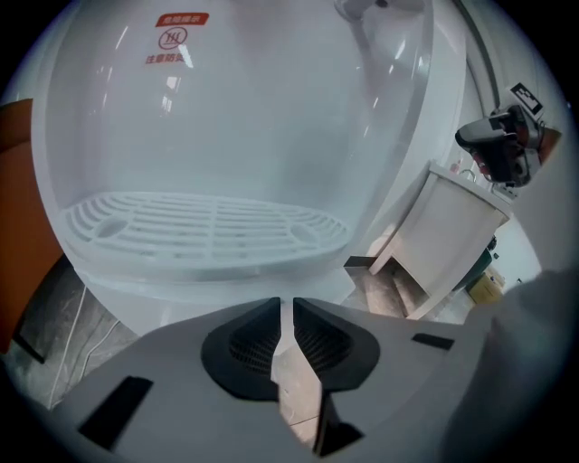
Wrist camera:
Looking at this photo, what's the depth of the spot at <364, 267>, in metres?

The spot at <364, 267> sits about 0.922 metres away.

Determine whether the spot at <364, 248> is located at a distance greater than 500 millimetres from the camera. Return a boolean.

true

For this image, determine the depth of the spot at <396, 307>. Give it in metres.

Around 0.670 metres.

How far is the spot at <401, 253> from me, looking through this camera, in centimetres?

Its depth is about 73.3 centimetres.

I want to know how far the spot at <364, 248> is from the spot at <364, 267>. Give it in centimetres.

They're about 20.2 centimetres apart.

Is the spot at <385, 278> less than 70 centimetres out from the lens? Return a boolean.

false

